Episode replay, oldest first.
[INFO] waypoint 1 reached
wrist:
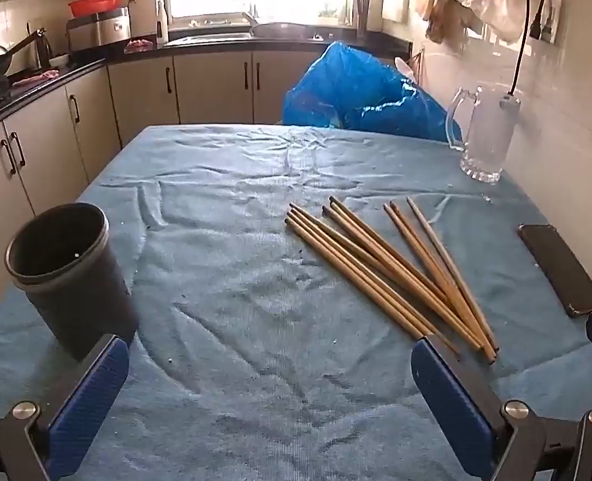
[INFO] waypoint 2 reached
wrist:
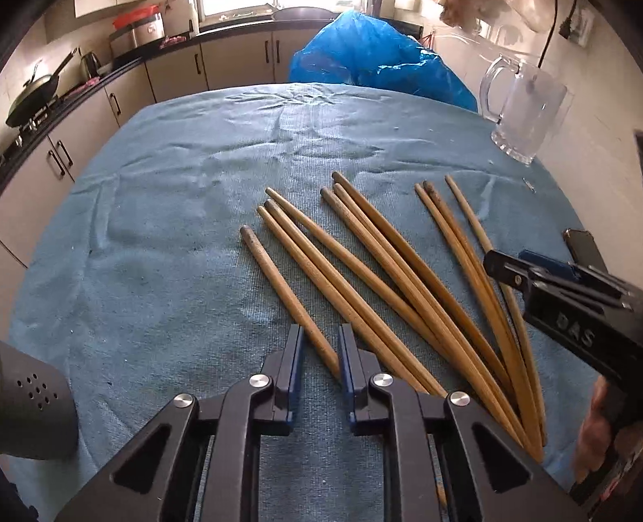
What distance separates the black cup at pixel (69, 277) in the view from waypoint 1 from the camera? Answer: 16.7 centimeters.
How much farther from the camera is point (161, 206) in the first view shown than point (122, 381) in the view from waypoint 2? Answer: 28.4 centimeters.
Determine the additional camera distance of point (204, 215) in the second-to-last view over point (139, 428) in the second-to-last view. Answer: 19.2 centimeters.
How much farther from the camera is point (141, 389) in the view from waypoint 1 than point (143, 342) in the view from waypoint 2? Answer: 9.1 centimeters.
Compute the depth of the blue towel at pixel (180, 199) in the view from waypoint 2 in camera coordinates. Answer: 17.7 centimeters.
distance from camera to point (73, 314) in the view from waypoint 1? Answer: 18.2 centimeters.
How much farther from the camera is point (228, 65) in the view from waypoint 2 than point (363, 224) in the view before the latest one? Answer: 54.0 centimeters.
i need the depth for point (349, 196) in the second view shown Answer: 17.6 centimeters.
